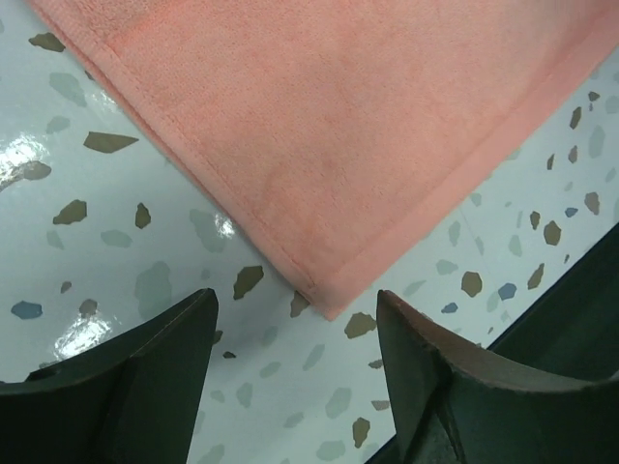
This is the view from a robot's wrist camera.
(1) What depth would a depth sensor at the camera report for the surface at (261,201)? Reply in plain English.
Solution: The surface at (261,201) has a depth from the camera of 17.1 cm.
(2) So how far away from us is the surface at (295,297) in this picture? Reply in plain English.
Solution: The distance between the lens and the surface at (295,297) is 18.7 cm.
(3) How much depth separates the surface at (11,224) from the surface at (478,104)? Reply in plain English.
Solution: The depth of the surface at (478,104) minus the depth of the surface at (11,224) comes out to 6.6 cm.
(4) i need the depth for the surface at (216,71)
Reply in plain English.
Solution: From the viewpoint of this photo, the surface at (216,71) is 15.3 cm away.
